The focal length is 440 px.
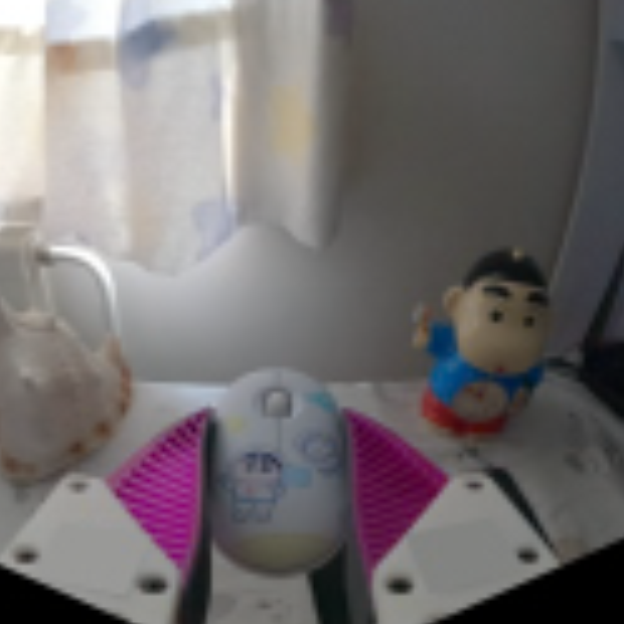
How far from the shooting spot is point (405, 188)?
2.262 ft

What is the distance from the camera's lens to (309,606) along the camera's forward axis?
1.054 feet

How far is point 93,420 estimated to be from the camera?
43.4 cm

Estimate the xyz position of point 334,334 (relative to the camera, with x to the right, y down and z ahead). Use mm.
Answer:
(43, 43, 833)

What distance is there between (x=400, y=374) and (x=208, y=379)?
15.39 inches

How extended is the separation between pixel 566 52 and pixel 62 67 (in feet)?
2.628

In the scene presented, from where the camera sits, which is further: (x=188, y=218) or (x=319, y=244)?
(x=319, y=244)

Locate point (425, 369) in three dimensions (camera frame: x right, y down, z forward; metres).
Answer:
(0.238, 0.126, 0.905)

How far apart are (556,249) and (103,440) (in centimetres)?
82.9

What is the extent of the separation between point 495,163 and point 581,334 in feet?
1.490

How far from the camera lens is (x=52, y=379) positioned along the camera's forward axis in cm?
36.8

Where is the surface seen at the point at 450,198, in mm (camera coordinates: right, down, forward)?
(237, -185, 704)

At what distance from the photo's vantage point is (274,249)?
729 millimetres

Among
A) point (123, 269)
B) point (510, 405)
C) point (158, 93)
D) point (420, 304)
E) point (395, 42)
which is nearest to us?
point (158, 93)

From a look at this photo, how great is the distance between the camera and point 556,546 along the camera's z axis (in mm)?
365

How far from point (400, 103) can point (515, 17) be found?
26.2 centimetres

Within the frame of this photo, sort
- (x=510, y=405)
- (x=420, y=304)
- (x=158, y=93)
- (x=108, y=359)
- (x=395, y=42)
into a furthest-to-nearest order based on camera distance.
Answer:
(x=420, y=304) → (x=395, y=42) → (x=108, y=359) → (x=510, y=405) → (x=158, y=93)

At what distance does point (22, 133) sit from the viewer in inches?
21.60

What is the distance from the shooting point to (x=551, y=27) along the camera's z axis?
54.8 cm

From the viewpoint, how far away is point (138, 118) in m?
0.460

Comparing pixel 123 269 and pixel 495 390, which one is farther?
pixel 123 269

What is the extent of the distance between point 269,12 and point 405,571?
0.638 m

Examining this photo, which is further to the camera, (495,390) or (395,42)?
(395,42)
